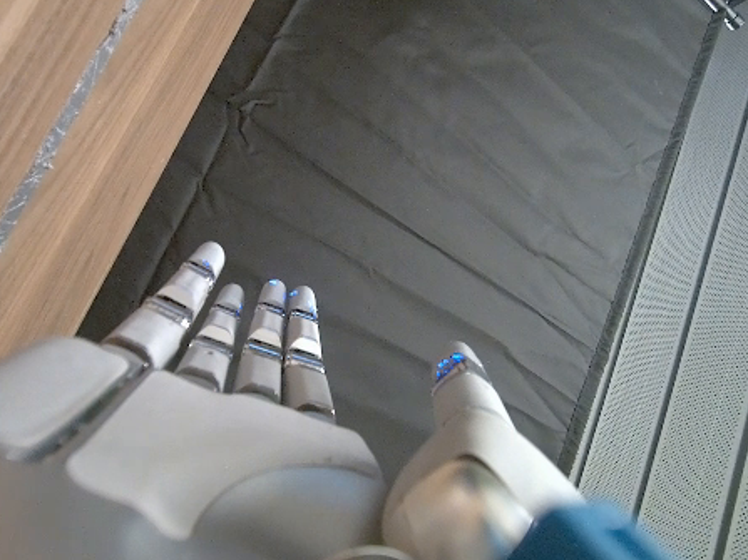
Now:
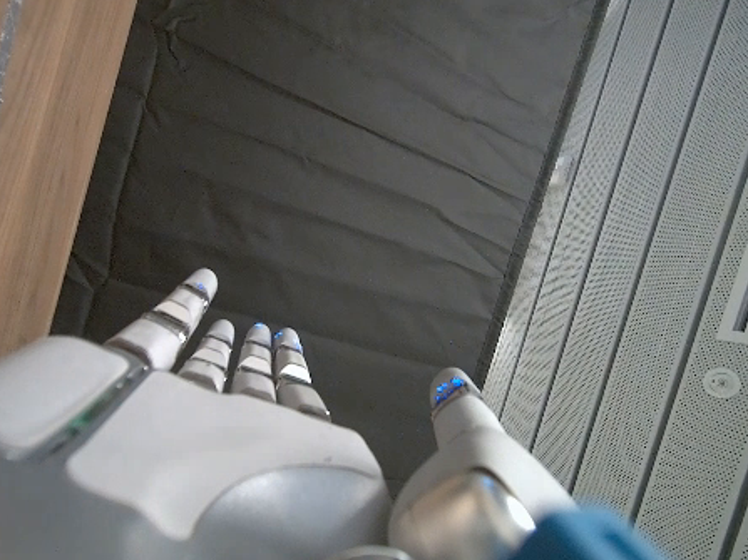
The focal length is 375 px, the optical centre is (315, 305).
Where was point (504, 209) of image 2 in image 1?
[571, 355]
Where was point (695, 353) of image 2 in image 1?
[737, 526]
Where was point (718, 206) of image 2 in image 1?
[744, 369]
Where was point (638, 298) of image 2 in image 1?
[661, 450]
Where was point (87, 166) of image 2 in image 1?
[119, 243]
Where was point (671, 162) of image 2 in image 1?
[687, 315]
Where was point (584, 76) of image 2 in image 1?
[648, 230]
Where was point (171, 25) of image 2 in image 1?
[247, 106]
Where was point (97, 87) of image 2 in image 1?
[155, 157]
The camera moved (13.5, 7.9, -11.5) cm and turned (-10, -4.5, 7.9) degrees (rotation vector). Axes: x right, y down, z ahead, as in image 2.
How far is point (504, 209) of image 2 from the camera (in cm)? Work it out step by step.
In image 1: (571, 355)
Lens distortion: small
With the camera's turn undone = (571, 355) rotated by (10, 4.5, -7.9) degrees = (617, 251)
Disparity in x = 617 - 504 = 113 px
Pixels from centre = 617 - 315 = 302 px
Depth = (focal length · move right - pixels from centre · move ahead) / disparity = (375 · 13.5 - 302 · (-11.5)) / 113 = (5062.5 - (-3473)) / 113 = 8535.5 / 113 = 75.5 cm
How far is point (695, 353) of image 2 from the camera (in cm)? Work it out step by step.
In image 1: (737, 526)
Lens distortion: small, but non-square pixels can throw off triangulation
Depth by eye ≈ 104.2 cm
